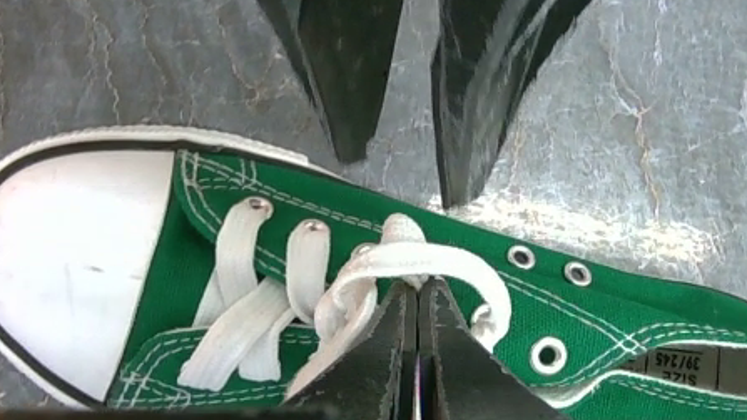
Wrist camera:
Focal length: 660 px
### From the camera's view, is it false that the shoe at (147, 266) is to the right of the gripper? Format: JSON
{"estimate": "yes"}

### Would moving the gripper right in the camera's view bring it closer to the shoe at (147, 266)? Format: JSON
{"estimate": "no"}

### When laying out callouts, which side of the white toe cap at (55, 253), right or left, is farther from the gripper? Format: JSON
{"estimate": "left"}

